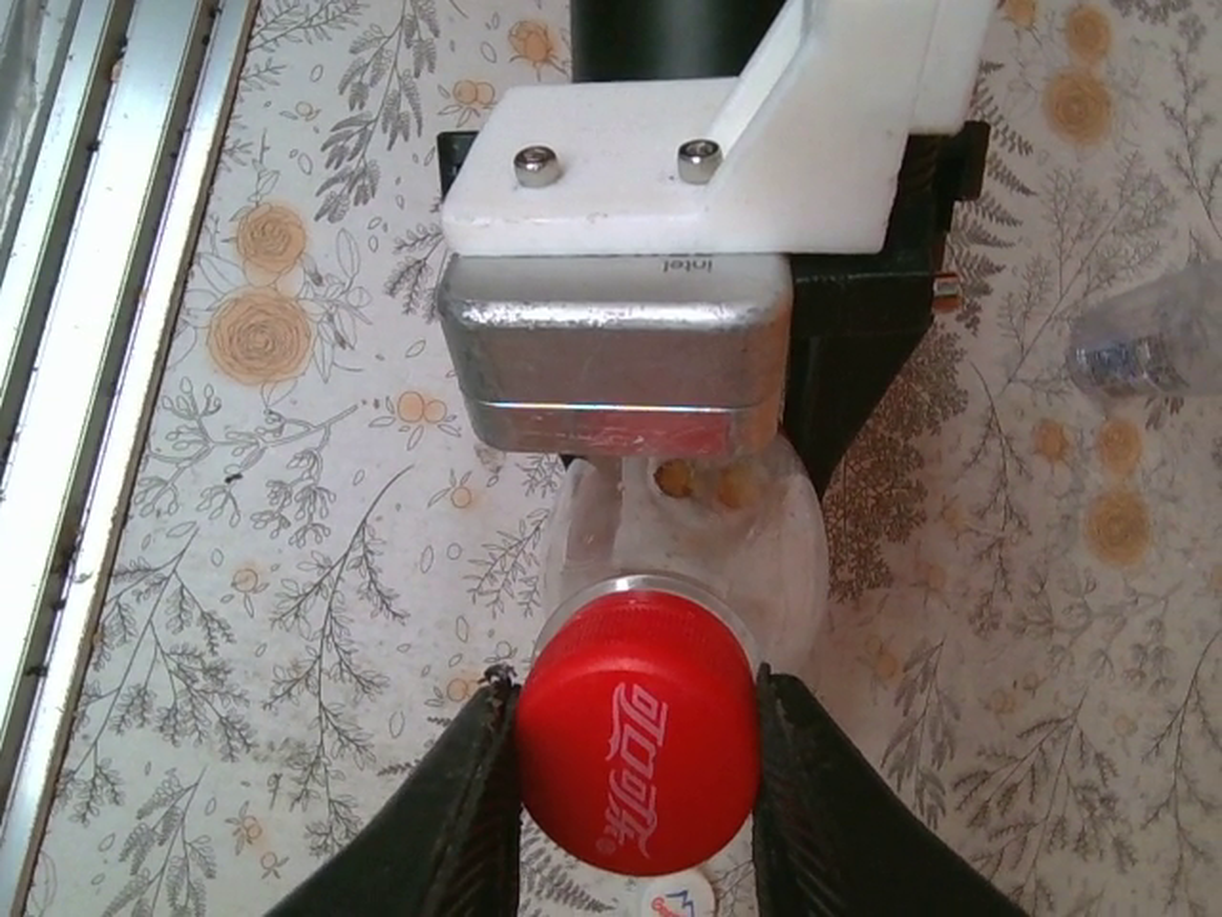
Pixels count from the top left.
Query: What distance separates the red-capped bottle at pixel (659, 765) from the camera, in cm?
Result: roughly 8.3cm
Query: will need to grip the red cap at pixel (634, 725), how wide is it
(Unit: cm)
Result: roughly 2.6cm
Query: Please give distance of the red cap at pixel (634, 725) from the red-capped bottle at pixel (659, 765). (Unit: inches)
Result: roughly 0.2in
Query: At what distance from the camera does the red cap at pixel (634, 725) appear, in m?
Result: roughly 0.082m
